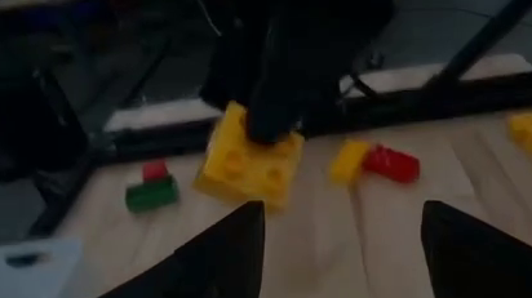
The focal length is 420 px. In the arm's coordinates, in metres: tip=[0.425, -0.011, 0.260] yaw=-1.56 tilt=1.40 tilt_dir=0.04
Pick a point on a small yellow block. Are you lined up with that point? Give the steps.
Small yellow block: at (344, 172)
Spot straight below the gripper: below the image
Error right in the image: about -0.005 m
Error up in the image: about 0.354 m
Image right, in the arm's axes = (cos(yaw), sin(yaw)) = (cos(-1.56), sin(-1.56)) = (0.011, -1.000)
Image up, in the arm's axes = (-sin(yaw), cos(yaw)) = (1.000, 0.011)
Move = error right * image right + error up * image up = -0.005 * (0.011, -1.000) + 0.354 * (1.000, 0.011) = (0.354, 0.009) m
New position = tip + move = (0.425, -0.011) + (0.354, 0.009) = (0.779, -0.002) m
Length of the move = sqrt(0.354^2 + 0.009^2) = 0.354 m
Lined up (within 0.02 m)? 0.354 >= 0.02, so no
